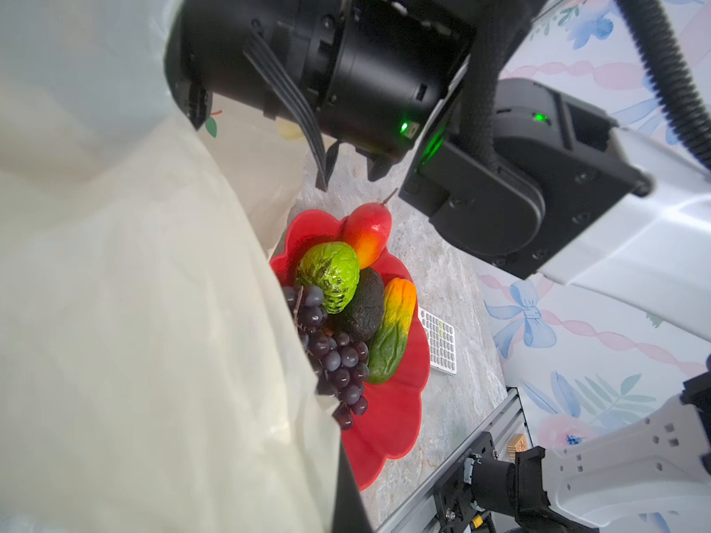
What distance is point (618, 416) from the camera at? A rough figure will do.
0.62 metres

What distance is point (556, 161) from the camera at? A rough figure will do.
0.12 metres

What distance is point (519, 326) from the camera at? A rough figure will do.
0.72 metres

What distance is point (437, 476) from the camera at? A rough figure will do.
0.43 metres

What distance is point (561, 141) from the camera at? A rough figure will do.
0.12 metres

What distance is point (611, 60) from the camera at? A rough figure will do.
0.63 metres

